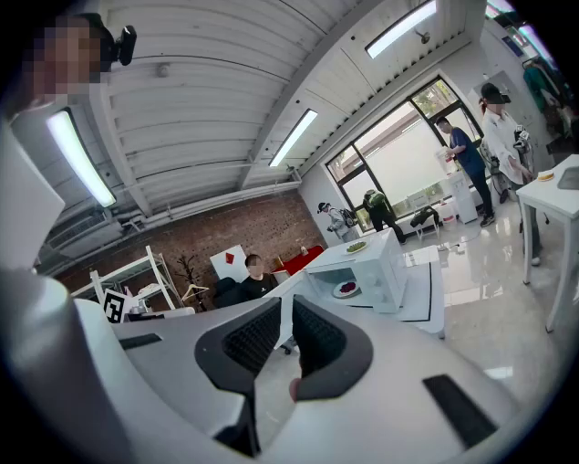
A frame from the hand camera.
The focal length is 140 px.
**Question:** Taking depth into account, what's the distance between the microwave at (x=367, y=268) and point (x=272, y=228)?
**Answer:** Approx. 3.06 metres

**Question:** Next: the microwave at (x=367, y=268) or point (x=272, y=228), which is closer to the camera?
**Answer:** The microwave at (x=367, y=268)

**Question:** what's the real distance point (x=249, y=176) to point (x=275, y=232)
**Answer:** Approx. 1.46 metres

**Question:** How much is the distance from point (x=387, y=263) to point (x=369, y=146)?
**Answer:** Approx. 3.51 metres

